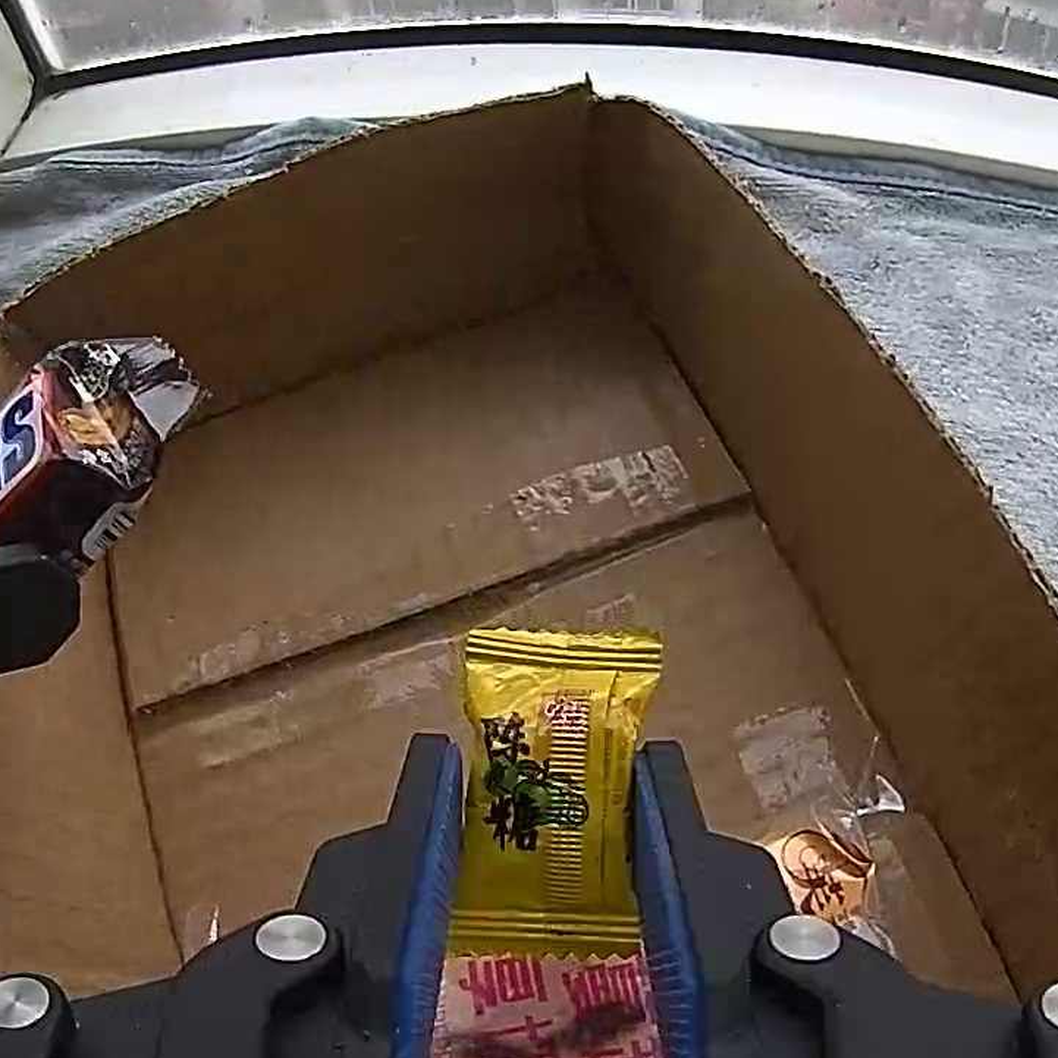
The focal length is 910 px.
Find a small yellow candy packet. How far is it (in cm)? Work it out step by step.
Pixel: (556, 706)
Opposite edges: (548, 953), (564, 632)
Apparent size = √((564 − 548)² + (953 − 632)²) = 321 px
Physical size ≈ 4.4 cm
Distance from the camera = focal length × physical size / apparent size = 910 × 4.4 / 321 = 12.5 cm
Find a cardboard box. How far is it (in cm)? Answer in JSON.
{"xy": [515, 367], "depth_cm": 22.8}
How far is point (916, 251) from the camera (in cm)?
24.7
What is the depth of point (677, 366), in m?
0.22
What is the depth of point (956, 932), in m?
0.15
